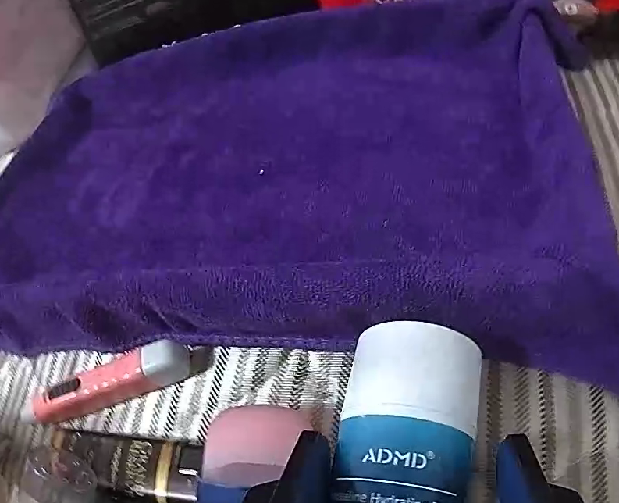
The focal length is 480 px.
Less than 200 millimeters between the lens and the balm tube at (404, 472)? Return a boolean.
True
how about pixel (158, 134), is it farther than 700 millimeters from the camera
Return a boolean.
False
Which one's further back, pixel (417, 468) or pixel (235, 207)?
Pixel (235, 207).
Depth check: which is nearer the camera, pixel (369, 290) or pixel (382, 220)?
Pixel (369, 290).
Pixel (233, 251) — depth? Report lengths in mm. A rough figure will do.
200 millimeters.
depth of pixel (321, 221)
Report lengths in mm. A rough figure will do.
196 millimeters.
